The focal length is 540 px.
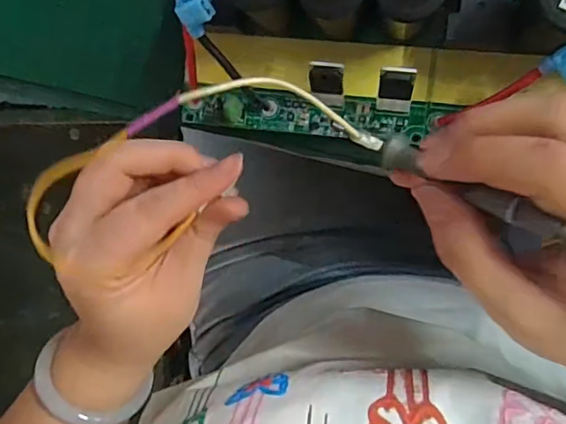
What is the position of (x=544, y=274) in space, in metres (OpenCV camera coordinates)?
(0.096, 0.023, 0.199)

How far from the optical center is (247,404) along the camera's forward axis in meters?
0.26

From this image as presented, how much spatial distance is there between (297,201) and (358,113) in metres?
0.21

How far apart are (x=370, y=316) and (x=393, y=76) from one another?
166 millimetres

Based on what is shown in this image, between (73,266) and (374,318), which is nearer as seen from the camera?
(73,266)

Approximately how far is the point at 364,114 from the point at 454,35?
0.182ft

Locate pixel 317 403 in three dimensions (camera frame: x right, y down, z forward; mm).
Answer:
(15, 84, 248)

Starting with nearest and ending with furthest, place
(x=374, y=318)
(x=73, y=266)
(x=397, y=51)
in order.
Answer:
1. (x=73, y=266)
2. (x=397, y=51)
3. (x=374, y=318)

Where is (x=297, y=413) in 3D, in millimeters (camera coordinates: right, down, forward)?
(6, 87, 244)

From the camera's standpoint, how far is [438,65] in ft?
0.83

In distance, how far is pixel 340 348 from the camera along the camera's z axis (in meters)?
0.34

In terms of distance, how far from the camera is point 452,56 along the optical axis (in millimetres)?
251

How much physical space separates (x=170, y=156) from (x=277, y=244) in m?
0.25

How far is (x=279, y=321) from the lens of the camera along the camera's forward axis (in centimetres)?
43.8

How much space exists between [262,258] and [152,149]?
0.25 meters

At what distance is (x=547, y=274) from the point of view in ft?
0.65

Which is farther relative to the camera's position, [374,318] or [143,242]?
[374,318]

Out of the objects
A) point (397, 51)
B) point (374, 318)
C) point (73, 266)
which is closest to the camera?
point (73, 266)

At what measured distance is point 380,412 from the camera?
0.24 meters

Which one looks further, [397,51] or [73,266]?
[397,51]

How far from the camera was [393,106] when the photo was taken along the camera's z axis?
0.26 meters

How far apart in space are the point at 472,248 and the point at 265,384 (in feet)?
0.41

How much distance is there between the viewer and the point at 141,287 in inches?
9.95
